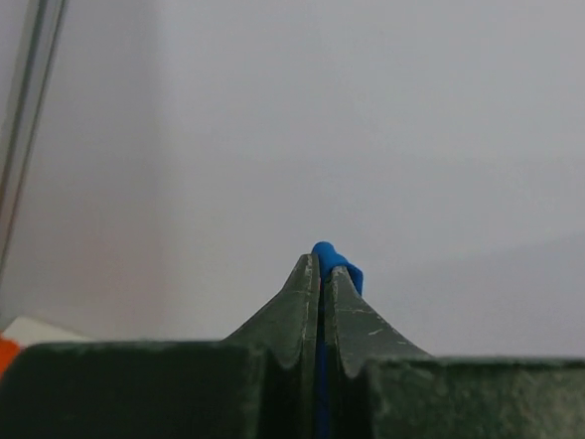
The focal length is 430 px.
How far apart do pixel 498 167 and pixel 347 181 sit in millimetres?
229

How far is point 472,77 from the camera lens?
0.562m

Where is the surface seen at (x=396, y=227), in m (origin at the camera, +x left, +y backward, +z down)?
(-0.168, -0.680, 0.013)

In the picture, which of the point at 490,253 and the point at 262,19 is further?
the point at 490,253

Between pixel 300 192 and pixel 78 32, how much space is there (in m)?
0.361

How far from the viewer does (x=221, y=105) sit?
0.598 m

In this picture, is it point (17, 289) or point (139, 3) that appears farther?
point (17, 289)

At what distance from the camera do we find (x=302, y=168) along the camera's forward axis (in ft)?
2.096

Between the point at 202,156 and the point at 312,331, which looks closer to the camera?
the point at 312,331

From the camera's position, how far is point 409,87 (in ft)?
1.884

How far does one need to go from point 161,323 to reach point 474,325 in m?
0.569

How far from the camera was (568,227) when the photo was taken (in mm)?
671

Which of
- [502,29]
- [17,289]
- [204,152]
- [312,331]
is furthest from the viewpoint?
[17,289]

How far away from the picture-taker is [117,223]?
692mm

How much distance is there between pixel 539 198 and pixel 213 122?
0.512 meters

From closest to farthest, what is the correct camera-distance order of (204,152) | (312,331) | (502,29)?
1. (312,331)
2. (502,29)
3. (204,152)

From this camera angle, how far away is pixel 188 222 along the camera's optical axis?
68.9cm

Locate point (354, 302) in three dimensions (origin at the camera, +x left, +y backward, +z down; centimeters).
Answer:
(-1.4, -10.0, 1.9)

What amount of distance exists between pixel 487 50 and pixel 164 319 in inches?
26.45

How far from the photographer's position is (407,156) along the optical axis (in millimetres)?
622

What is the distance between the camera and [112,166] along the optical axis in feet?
2.119

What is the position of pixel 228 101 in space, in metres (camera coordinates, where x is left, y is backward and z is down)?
(0.087, -0.596, -0.162)

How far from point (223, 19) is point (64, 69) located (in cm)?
22.6
